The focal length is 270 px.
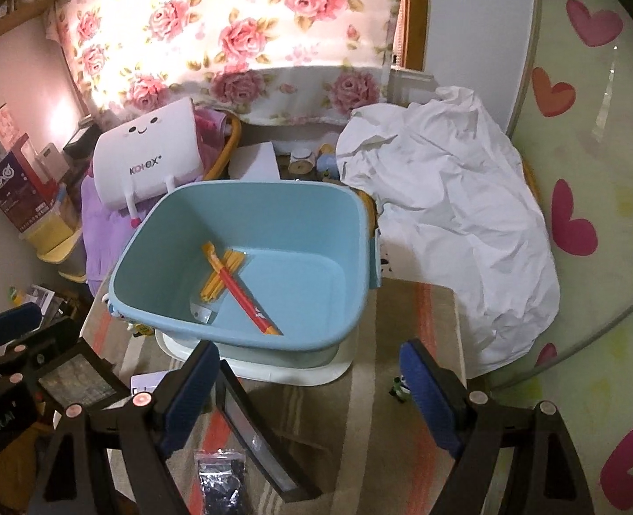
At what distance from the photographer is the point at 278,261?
0.495 metres

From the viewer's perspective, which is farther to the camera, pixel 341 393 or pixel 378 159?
pixel 378 159

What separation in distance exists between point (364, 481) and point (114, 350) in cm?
48.0

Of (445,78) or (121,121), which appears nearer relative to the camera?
(445,78)

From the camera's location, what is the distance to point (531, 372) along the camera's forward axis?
1.944 feet

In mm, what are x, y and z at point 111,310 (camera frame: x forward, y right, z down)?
(349, -340, 85)

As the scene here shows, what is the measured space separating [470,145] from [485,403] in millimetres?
728

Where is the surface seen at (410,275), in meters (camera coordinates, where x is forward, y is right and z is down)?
(0.534, 0.193, 0.035)

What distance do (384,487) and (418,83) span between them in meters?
1.048

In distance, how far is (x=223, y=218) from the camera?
46.6cm

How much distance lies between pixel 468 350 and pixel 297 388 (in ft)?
1.621

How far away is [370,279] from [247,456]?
11.68 inches

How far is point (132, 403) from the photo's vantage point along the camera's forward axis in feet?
0.208

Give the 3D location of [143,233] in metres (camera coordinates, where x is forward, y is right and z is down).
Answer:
(0.356, -0.267, -0.039)

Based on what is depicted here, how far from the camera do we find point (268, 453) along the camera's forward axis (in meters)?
0.230

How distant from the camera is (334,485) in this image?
0.266 meters

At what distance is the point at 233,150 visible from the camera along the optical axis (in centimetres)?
75.4

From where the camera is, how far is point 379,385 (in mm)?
356

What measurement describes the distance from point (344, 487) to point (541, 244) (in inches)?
25.59

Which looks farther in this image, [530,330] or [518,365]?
[518,365]

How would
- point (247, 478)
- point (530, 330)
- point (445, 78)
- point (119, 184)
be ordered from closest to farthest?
point (247, 478) → point (530, 330) → point (119, 184) → point (445, 78)

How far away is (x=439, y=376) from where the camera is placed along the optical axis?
0.083 metres

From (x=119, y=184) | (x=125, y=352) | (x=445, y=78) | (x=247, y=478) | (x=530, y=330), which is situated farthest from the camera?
(x=445, y=78)
